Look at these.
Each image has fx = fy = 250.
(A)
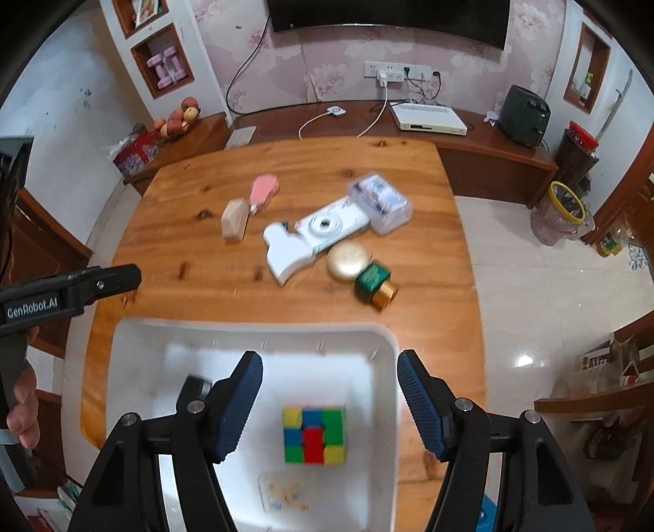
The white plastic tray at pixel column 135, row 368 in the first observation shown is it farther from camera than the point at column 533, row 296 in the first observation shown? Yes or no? No
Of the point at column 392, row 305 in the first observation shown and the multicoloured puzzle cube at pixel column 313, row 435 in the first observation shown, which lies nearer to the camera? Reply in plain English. Comparing how far the point at column 392, row 305 in the first observation shown and the multicoloured puzzle cube at pixel column 313, row 435 in the first observation shown are from the camera, the nearer is the multicoloured puzzle cube at pixel column 313, row 435 in the first observation shown.
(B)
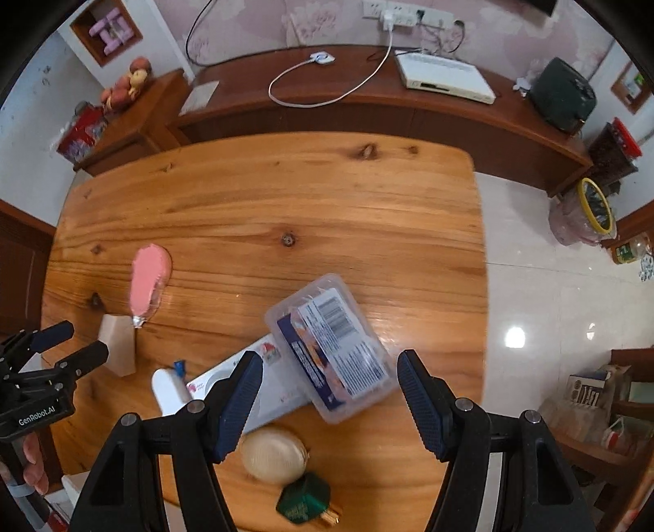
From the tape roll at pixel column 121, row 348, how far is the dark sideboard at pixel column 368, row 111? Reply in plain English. Straight-line distance, the tape roll at pixel column 121, row 348 to the dark sideboard at pixel column 368, row 111: 81.1 centimetres.
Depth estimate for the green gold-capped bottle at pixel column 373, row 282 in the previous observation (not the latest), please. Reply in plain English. Relative to the camera, the green gold-capped bottle at pixel column 373, row 282 in the previous observation (not the latest) sits at a depth of 25.9 centimetres.
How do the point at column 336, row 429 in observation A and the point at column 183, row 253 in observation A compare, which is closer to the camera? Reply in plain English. Of the point at column 336, row 429 in observation A and the point at column 183, row 253 in observation A, the shallower in depth is the point at column 336, row 429 in observation A.
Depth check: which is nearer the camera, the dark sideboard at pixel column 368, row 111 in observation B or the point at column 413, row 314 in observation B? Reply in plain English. Of the point at column 413, row 314 in observation B and the dark sideboard at pixel column 368, row 111 in observation B, the one nearer the lens is the point at column 413, row 314 in observation B.
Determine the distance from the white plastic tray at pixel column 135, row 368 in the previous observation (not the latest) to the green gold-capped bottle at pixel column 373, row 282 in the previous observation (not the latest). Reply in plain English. Measured in 3D, the distance from the white plastic tray at pixel column 135, row 368 in the previous observation (not the latest) to the green gold-capped bottle at pixel column 373, row 282 in the previous observation (not the latest) is 30.5 centimetres.
